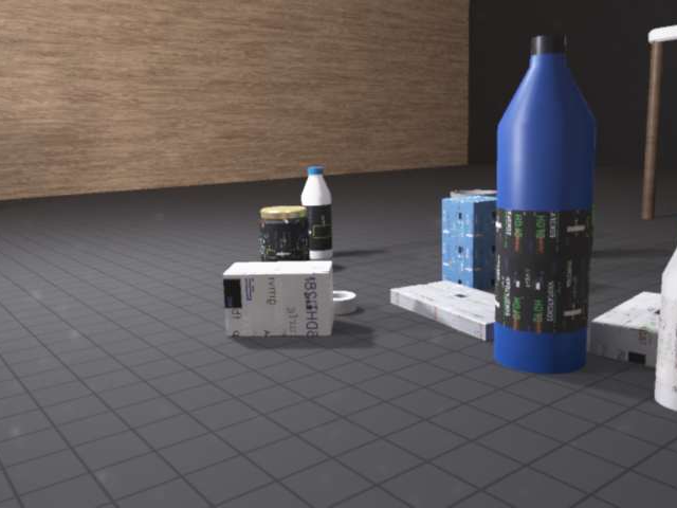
Which one is less deep in the scene, the spot at pixel x=675, y=325 or the bottle seen at x=318, y=214? the spot at pixel x=675, y=325
Which one is less deep in the scene, the spot at pixel x=53, y=222 or the spot at pixel x=176, y=358? the spot at pixel x=176, y=358
Which one is less deep in the scene, the box seen at x=451, y=306 or the spot at pixel x=264, y=251? the box seen at x=451, y=306
Which one is less deep in the scene, the spot at pixel x=187, y=407 or the spot at pixel x=590, y=346? the spot at pixel x=187, y=407
How far apart are the bottle seen at x=318, y=214 and the box seen at x=451, y=306 in real space, point to point? ~18.8 in
How much distance separates the camera from the spot at pixel x=513, y=149? ~22.9 in
